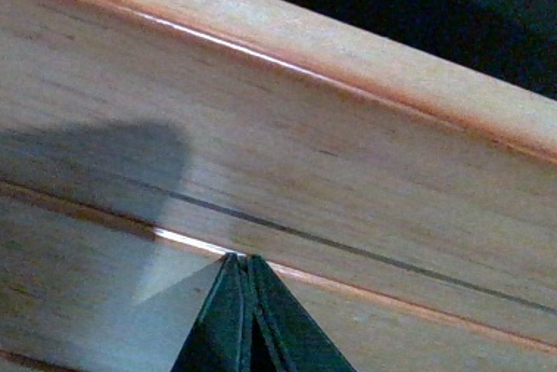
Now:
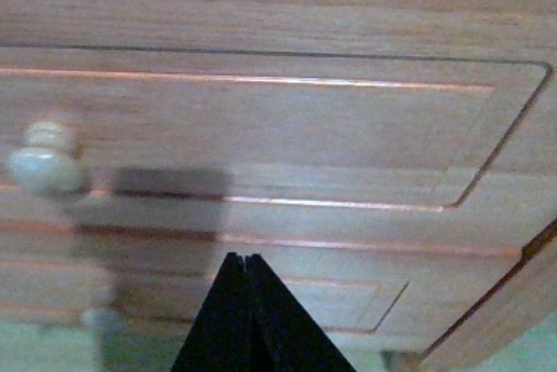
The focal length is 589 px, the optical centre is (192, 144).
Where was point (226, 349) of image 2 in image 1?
on the gripper
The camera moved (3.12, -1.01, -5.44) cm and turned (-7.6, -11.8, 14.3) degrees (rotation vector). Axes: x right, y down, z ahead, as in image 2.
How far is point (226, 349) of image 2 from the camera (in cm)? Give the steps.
Match in image 1: it moves with the camera, so can't triangulate
Depth ≈ 7.4 cm
